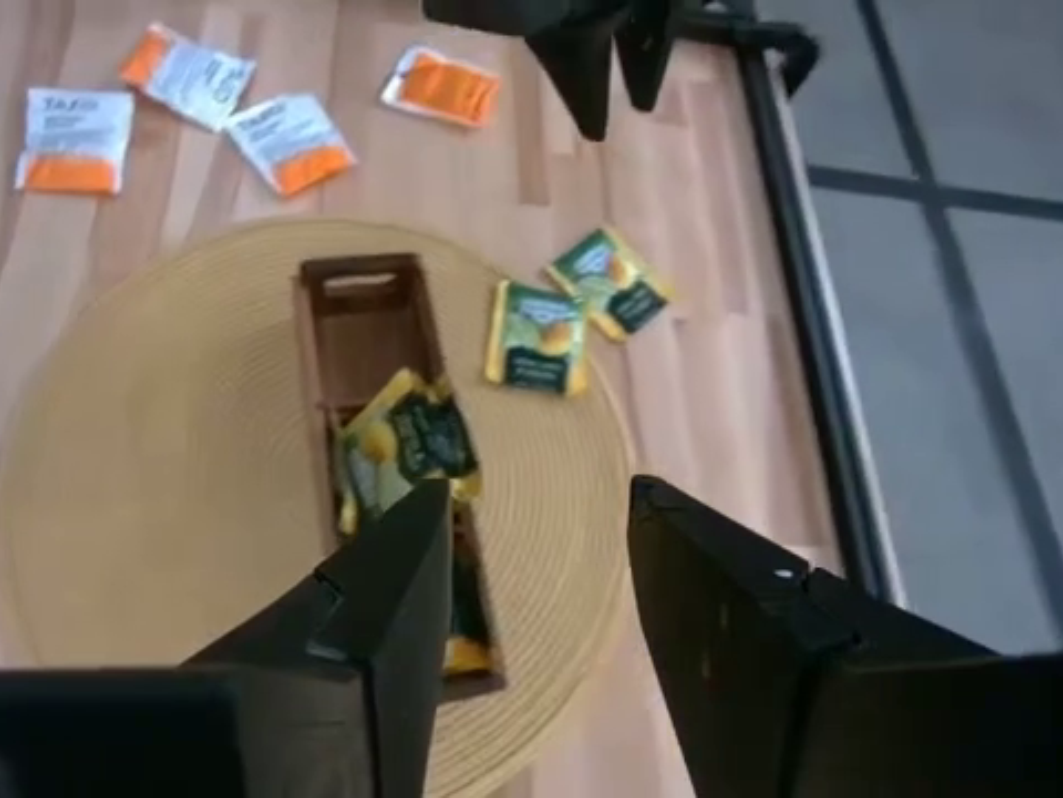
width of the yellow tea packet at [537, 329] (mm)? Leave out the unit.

64

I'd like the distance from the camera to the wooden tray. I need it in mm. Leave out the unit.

459

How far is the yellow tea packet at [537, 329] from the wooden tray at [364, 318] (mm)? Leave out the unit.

115

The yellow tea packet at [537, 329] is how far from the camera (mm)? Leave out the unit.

485

